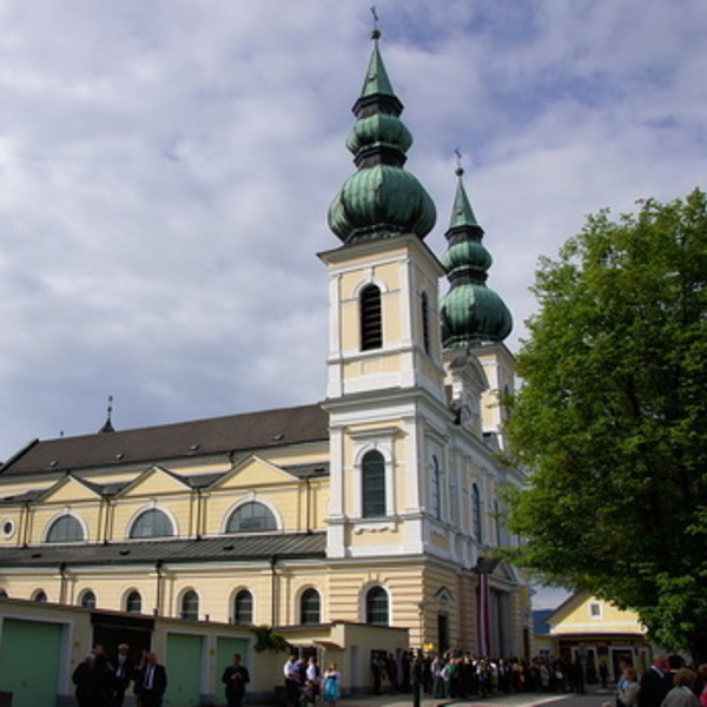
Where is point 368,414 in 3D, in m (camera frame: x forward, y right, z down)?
(33.81, 0.57, 2.36)

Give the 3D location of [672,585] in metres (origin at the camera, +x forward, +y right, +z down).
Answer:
(18.14, 6.66, 4.84)

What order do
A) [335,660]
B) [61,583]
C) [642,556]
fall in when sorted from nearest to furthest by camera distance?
[642,556] → [335,660] → [61,583]

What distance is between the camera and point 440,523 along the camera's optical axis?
110ft

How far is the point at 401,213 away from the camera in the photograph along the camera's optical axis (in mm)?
36906

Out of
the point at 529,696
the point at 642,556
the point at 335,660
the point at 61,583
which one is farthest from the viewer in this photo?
the point at 61,583

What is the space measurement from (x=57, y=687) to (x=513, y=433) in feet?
39.8

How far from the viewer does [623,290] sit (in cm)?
2036

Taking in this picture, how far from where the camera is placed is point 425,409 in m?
33.8

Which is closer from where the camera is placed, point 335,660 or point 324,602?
point 335,660

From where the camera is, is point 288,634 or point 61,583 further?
point 61,583

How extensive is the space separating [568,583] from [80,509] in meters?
28.4

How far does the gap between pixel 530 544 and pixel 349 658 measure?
25.7 feet

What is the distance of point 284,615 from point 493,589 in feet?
33.7

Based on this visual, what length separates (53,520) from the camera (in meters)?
43.8

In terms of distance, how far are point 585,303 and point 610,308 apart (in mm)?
813

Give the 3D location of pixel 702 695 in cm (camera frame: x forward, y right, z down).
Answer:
(1103, 444, 435)

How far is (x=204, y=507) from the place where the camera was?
3997cm

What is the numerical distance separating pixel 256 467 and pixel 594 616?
87.6ft

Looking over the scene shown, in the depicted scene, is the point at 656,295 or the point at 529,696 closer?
the point at 656,295

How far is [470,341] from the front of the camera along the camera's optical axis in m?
49.2

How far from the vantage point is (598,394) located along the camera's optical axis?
2042 centimetres

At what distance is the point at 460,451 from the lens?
124ft
